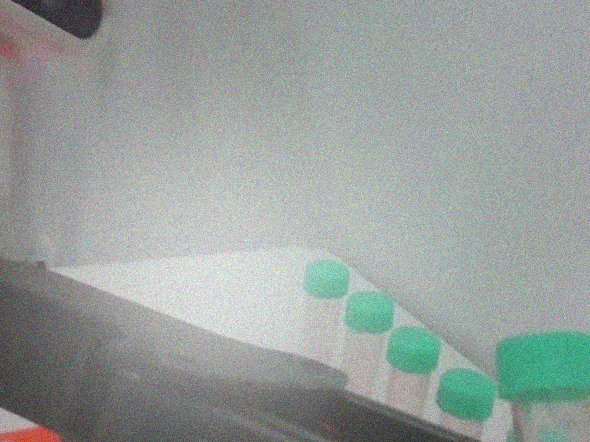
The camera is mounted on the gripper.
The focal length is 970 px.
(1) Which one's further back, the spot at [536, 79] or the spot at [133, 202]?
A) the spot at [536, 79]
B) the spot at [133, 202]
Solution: B) the spot at [133, 202]
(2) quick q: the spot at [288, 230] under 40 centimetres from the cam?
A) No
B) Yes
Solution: A) No
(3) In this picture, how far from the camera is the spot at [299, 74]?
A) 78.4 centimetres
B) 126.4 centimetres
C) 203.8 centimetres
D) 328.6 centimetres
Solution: A) 78.4 centimetres
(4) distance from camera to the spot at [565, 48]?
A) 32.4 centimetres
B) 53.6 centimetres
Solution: B) 53.6 centimetres
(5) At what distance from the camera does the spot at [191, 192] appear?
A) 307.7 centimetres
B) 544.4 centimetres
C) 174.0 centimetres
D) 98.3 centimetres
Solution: D) 98.3 centimetres
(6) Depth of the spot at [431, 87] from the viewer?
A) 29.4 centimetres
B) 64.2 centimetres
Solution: B) 64.2 centimetres
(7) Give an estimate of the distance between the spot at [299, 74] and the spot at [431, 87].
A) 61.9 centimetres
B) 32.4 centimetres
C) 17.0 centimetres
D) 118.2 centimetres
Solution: C) 17.0 centimetres
